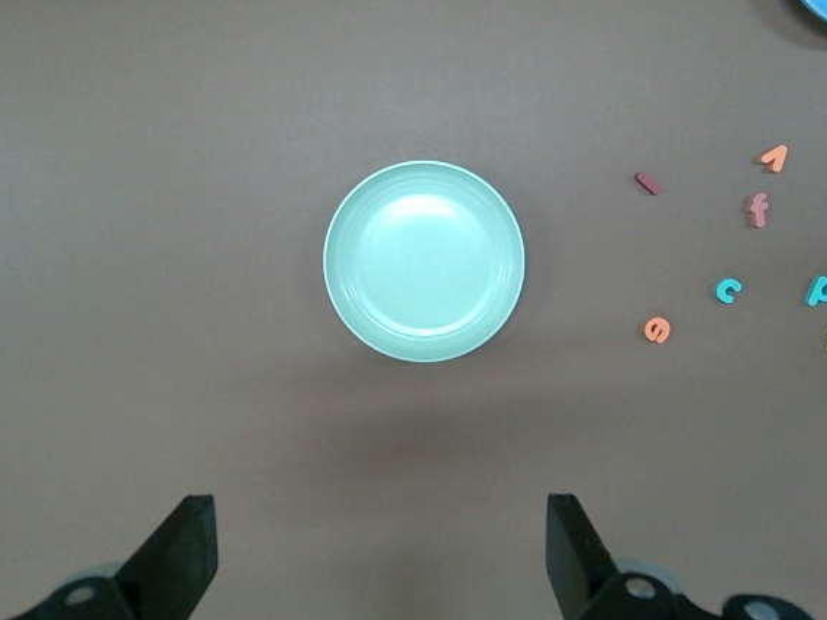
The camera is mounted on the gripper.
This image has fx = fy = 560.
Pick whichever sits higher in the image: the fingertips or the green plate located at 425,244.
the green plate located at 425,244
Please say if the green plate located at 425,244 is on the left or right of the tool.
right
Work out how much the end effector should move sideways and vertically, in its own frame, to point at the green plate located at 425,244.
right: 1.6 centimeters and up: 7.8 centimeters
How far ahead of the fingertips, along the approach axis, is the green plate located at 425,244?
about 41.0 centimeters
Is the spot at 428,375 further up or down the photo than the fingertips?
up
